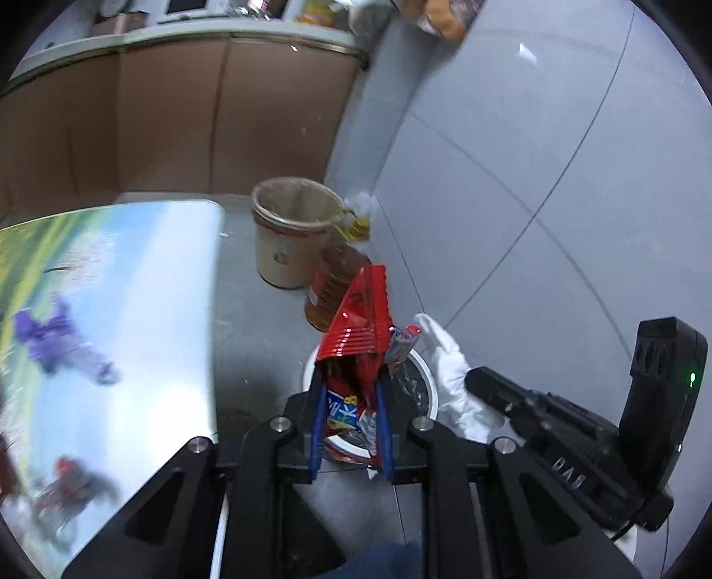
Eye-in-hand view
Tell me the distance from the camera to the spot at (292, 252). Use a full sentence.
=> The range from the camera to the spot at (292, 252) is 29.1 in.
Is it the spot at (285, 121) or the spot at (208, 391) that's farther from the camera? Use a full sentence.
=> Seen from the camera, of the spot at (285, 121) and the spot at (208, 391) the further one is the spot at (285, 121).
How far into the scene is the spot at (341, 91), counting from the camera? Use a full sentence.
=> From the lens, the spot at (341, 91) is about 29.1 in away.
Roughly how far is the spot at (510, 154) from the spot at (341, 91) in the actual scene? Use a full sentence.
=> The direct distance between the spot at (510, 154) and the spot at (341, 91) works out to 27.3 in.
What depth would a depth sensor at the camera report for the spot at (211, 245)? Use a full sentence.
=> From the lens, the spot at (211, 245) is about 11.1 in away.
